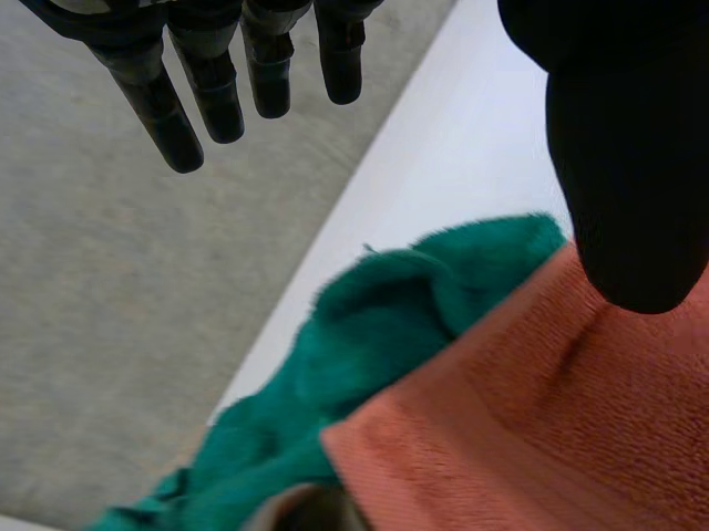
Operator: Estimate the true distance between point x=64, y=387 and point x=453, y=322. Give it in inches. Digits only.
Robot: 19.5
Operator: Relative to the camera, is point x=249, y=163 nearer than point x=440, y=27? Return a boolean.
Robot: true
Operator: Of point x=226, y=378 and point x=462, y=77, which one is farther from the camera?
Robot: point x=226, y=378
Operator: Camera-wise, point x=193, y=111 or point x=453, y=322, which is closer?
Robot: point x=453, y=322
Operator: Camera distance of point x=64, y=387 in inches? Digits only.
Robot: 19.5
